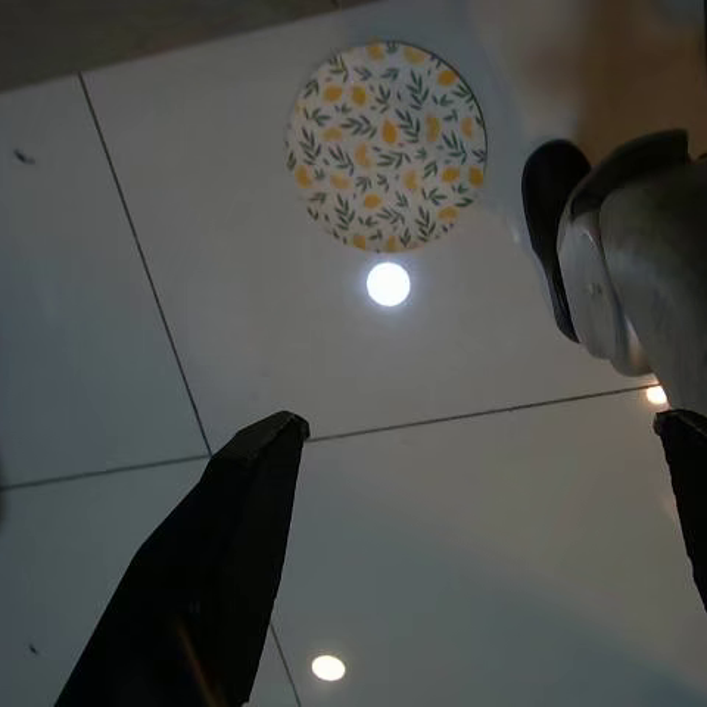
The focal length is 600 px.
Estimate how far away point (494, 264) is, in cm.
62.4
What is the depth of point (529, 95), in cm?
57.2
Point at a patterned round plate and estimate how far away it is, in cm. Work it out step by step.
Position in the image: (389, 146)
Opposite edges: (345, 49), (430, 240)
Size in pixels = √((430 - 345)² + (240 - 49)²) = 209 px
True size ≈ 19.6 cm
Distance = focal length · true size / size in pixels = 600 · 19.6 / 209 = 56.3 cm
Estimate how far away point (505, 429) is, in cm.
68.0
